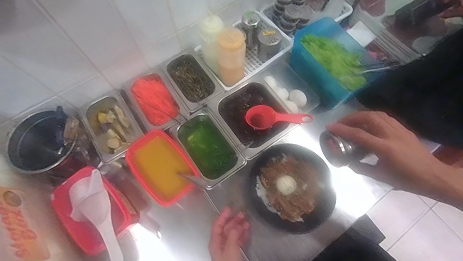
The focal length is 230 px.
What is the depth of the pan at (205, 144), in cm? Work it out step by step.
Edges: (182, 122), (223, 181)
Real size ≈ 17.0 cm
Size in the image = √((223 - 182)² + (181 - 122)²) = 72 px
Distance from the camera = focal length × real size / size in the image = 230 × 17.0 / 72 = 54.3 cm
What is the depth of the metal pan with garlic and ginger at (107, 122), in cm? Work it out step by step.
Edges: (93, 99), (123, 156)
Real size ≈ 16.0 cm
Size in the image = √((123 - 93)² + (156 - 99)²) = 64 px
Distance from the camera = focal length × real size / size in the image = 230 × 16.0 / 64 = 57.5 cm
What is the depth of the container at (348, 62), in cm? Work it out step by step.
Edges: (305, 26), (360, 90)
Real size ≈ 21.8 cm
Size in the image = √((360 - 305)² + (90 - 26)²) = 84 px
Distance from the camera = focal length × real size / size in the image = 230 × 21.8 / 84 = 59.7 cm
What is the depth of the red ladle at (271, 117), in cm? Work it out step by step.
Edges: (244, 117), (313, 117)
Real size ≈ 16.8 cm
Size in the image = 313 - 244 = 69 px
Distance from the camera = focal length × real size / size in the image = 230 × 16.8 / 69 = 56.0 cm
